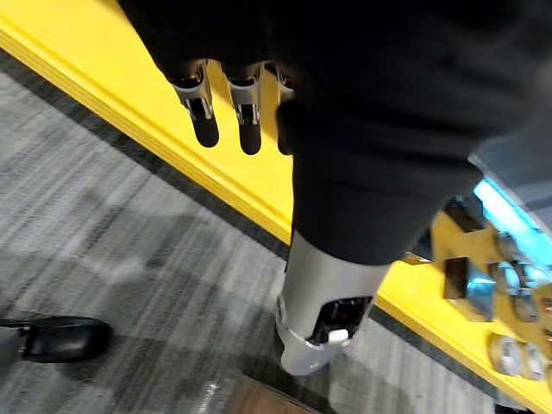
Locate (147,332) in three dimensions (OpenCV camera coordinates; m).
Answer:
(-0.252, 0.218, 0.484)

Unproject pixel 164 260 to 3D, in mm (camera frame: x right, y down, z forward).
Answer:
(-241, 93, 527)

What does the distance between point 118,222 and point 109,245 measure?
4.5 centimetres

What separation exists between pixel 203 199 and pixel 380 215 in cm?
58.3

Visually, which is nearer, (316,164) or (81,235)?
(316,164)

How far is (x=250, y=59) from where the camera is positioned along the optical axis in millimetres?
80

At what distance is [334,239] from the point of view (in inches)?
2.53

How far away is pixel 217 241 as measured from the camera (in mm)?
588

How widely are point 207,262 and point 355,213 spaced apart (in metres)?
0.547

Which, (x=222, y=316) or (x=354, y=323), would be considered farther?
(x=222, y=316)

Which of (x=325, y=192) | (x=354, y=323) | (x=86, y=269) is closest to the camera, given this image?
(x=325, y=192)

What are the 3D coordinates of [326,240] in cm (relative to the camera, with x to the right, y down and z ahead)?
(1.1, 0.6, 6.5)

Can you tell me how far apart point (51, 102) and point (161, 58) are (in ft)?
1.983

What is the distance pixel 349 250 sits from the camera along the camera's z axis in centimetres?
6.4

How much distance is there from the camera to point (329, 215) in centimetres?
6.2

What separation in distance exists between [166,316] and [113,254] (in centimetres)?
15.2

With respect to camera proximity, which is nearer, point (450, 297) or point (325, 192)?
point (325, 192)

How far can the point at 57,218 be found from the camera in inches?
18.19

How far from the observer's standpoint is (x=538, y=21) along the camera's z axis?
0.046 metres

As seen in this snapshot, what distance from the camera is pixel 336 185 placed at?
0.189 feet

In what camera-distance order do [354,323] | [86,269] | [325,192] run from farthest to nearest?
[86,269] → [354,323] → [325,192]

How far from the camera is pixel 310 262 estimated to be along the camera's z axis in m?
0.071
